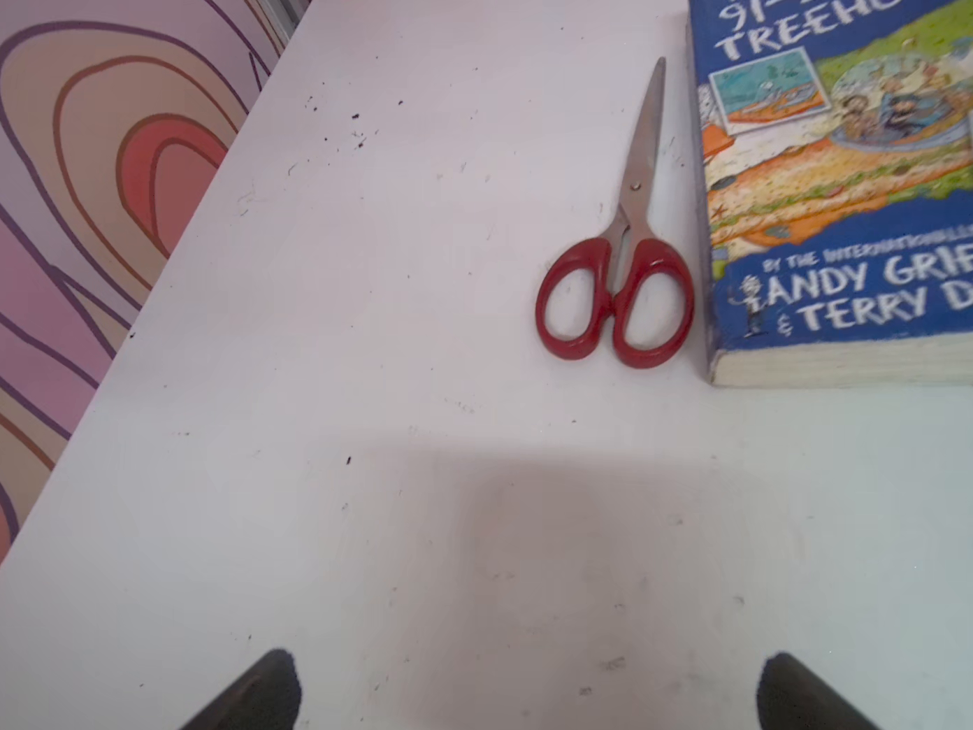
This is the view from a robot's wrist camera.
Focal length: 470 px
**Question:** Is the target, the book, left or right of where the fingers are?
**Answer:** Right

**Question:** What is the depth gap between the gripper fingertips and the book, along the approach direction only? Report lengths in cm.
**Answer:** Roughly 10.3 centimeters

**Question:** In the gripper's frame of reference, is the book up or down from the jaws' axis, and how much? Report lengths in cm.
**Answer:** Up by 7.6 centimeters

